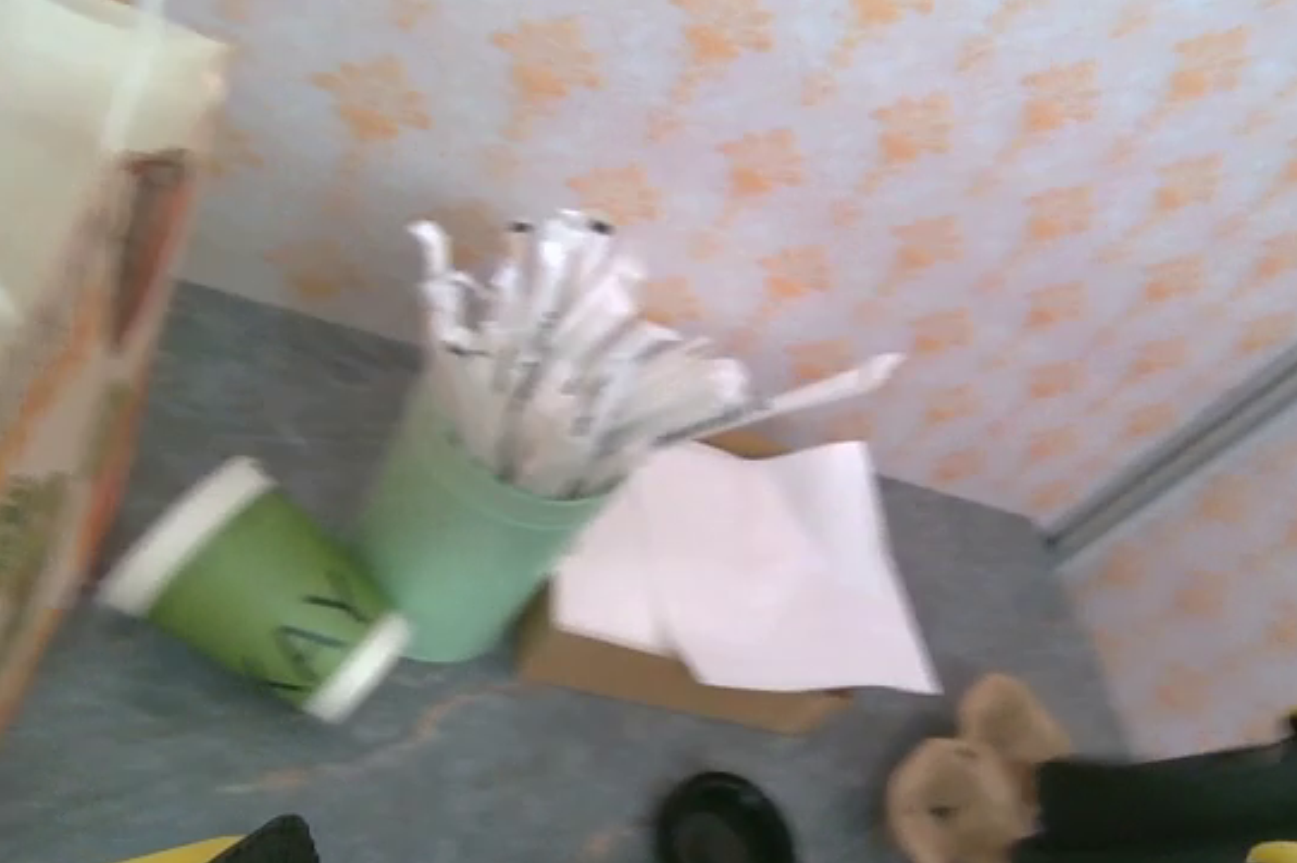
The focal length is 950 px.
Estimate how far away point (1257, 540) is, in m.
0.873
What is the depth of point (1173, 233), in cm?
69.9
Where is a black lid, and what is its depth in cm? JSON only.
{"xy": [722, 837], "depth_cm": 55.6}
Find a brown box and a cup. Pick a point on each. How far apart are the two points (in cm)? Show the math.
Brown box: pixel (552, 658), depth ≈ 53.0 cm
Cup: pixel (238, 574), depth ≈ 40.7 cm
Gap across the image ≈ 12.3 cm
Depth gap = 53.0 − 40.7 = 12.3 cm
Total distance = √(gap across the image² + depth gap²) = √(12.3² + 12.3²) = 17.4 cm
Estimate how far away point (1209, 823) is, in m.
0.177
